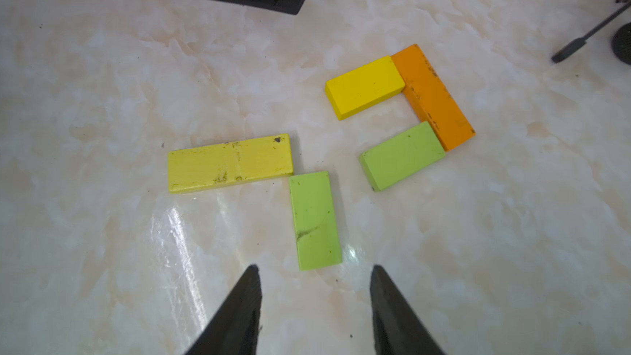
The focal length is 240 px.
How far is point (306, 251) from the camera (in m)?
0.163
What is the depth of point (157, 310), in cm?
16.2
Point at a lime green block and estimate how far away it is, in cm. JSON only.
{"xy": [310, 187], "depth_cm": 17.6}
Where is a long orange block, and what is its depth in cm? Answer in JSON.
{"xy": [429, 96], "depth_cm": 20.0}
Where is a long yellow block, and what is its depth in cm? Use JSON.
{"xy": [250, 160], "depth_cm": 17.7}
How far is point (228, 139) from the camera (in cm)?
19.5
